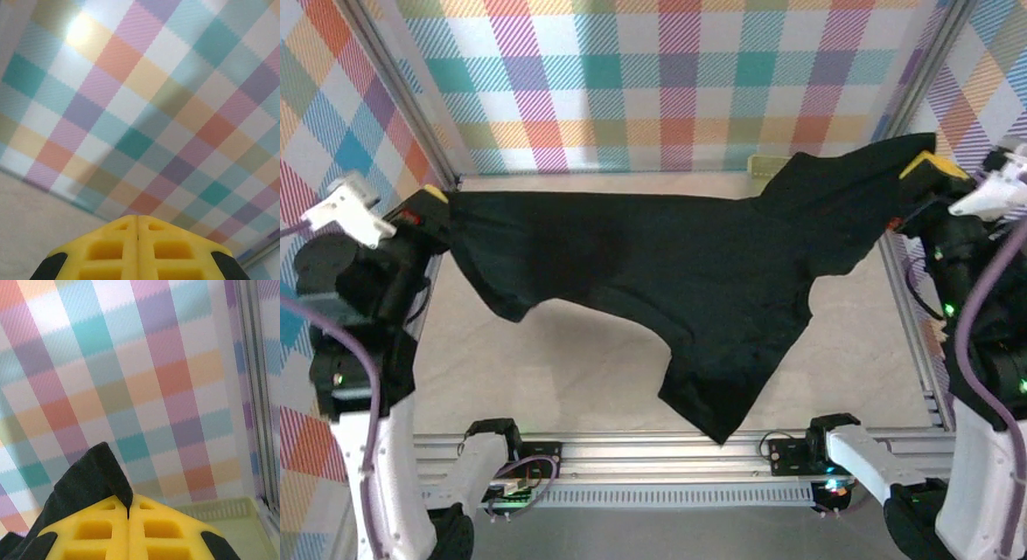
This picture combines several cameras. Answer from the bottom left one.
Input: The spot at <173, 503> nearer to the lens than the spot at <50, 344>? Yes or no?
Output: no
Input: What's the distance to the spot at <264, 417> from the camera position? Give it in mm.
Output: 665
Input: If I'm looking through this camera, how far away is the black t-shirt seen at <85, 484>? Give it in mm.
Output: 93
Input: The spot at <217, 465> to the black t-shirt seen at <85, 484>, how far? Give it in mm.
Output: 728
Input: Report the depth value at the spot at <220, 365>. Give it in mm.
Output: 639
